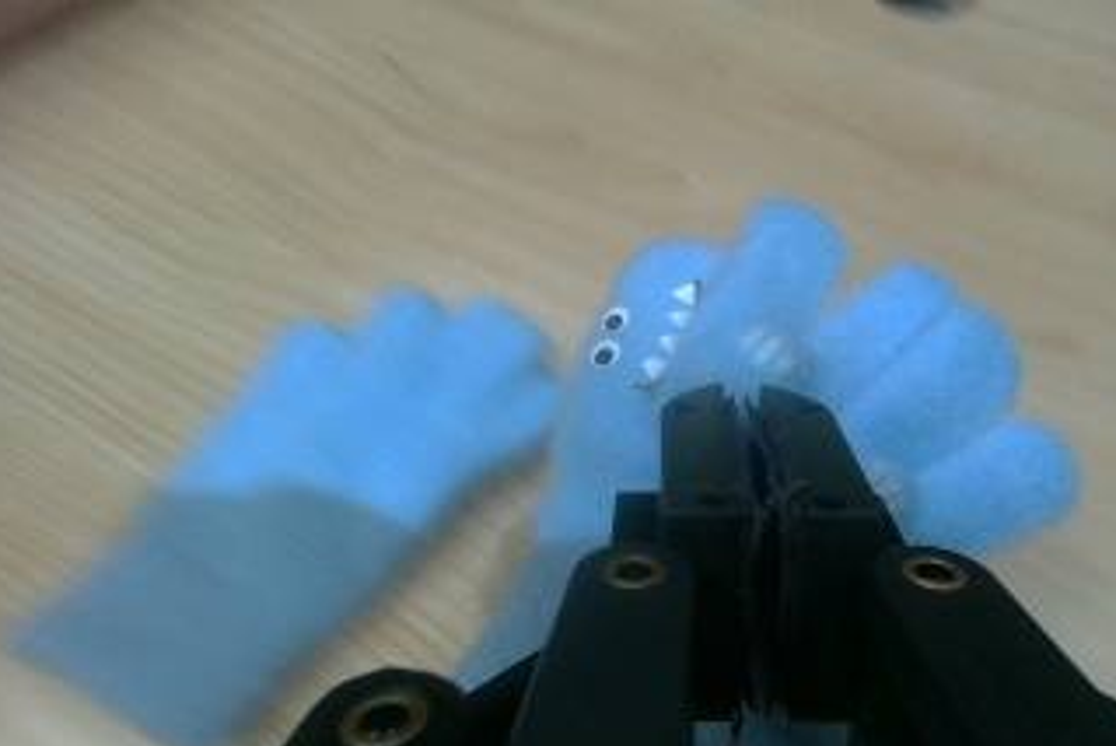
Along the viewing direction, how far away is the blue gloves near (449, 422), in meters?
Depth: 0.192 meters.
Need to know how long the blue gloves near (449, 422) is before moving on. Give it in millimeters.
128 millimeters end to end.
